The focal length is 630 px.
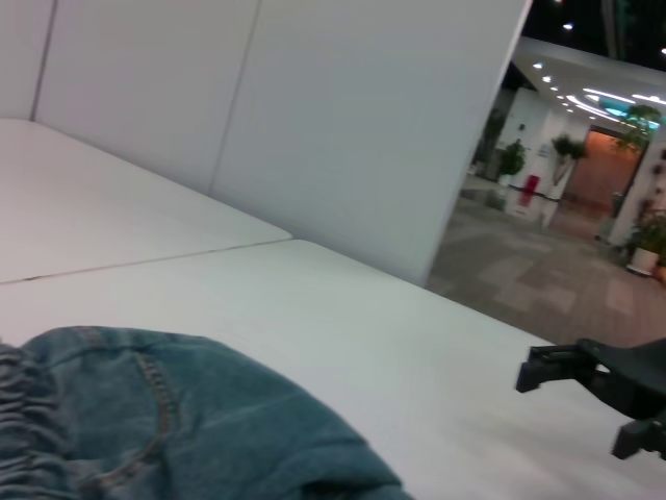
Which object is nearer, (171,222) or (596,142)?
(171,222)

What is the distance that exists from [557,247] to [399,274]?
16.527ft

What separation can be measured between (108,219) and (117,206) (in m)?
0.063

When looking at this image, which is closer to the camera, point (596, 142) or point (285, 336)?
point (285, 336)

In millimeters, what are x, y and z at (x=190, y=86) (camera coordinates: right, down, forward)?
(-218, -270, 1030)

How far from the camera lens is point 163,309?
21.66 inches

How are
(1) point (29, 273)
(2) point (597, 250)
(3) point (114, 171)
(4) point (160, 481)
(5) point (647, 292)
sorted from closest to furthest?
(4) point (160, 481) < (1) point (29, 273) < (3) point (114, 171) < (5) point (647, 292) < (2) point (597, 250)

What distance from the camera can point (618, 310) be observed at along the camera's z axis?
13.527 feet

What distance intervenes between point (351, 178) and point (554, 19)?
5281 mm

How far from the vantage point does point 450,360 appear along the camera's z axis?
0.635 meters

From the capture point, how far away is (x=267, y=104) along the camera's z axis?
97.6 cm

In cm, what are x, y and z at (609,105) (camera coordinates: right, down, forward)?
(254.3, -132.9, 574.9)

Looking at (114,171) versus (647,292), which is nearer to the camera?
(114,171)

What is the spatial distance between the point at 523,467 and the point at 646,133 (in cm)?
599.7

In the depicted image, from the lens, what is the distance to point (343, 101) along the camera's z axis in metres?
0.924

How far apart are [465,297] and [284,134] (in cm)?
256.4

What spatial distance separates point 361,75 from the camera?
0.908m

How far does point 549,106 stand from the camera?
573.7 cm

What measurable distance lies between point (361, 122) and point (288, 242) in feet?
0.666

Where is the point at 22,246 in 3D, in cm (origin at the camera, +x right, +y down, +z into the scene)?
(-28.0, -0.7, 59.1)

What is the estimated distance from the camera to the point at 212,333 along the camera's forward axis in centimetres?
53.2

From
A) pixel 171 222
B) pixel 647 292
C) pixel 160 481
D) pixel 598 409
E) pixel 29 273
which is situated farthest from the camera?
pixel 647 292

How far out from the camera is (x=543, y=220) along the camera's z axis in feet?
19.444
